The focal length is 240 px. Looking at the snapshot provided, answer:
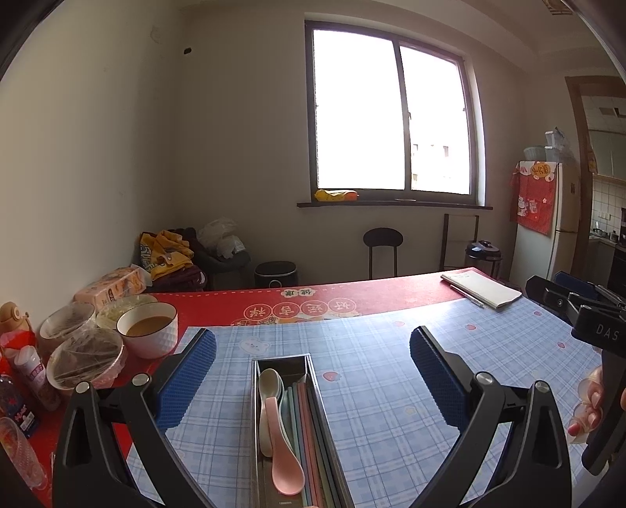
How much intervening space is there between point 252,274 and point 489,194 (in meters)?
1.890

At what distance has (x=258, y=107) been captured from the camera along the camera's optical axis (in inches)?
46.80

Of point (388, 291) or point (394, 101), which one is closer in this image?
point (388, 291)

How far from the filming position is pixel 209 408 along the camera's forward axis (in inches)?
11.74

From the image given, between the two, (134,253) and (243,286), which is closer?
(134,253)

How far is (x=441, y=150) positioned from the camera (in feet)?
5.007

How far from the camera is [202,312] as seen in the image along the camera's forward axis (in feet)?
1.944

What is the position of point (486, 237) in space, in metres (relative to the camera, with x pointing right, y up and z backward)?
(1.443, 0.186, -1.592)

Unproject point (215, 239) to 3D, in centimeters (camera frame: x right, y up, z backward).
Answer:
(-47.9, 10.2, -114.5)

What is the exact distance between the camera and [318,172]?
4.781 ft

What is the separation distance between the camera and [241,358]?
423 millimetres

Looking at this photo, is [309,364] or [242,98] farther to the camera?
[242,98]

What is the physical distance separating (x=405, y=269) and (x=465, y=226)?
0.606 meters

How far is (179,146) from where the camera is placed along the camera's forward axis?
1.179 m

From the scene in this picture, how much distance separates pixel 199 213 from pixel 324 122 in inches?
38.22

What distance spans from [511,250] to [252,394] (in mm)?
2368

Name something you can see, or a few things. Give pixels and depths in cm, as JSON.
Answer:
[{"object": "worktop", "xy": [376, 391], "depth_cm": 33.5}, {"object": "white spoon", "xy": [268, 392], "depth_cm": 31.6}, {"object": "narrow metal tray", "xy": [310, 365], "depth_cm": 35.3}, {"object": "pink spoon", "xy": [284, 449], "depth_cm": 22.3}]

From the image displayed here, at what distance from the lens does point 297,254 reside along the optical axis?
4.749ft
